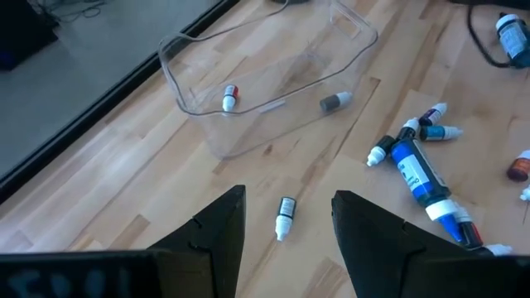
In the eye-in-hand camera, the up/down gap between the gripper's aim and the white-capped bottle at x=287, y=203 is 11 cm down.
The gripper's remaining advance to be level with the white-capped bottle at x=287, y=203 is 17 cm.
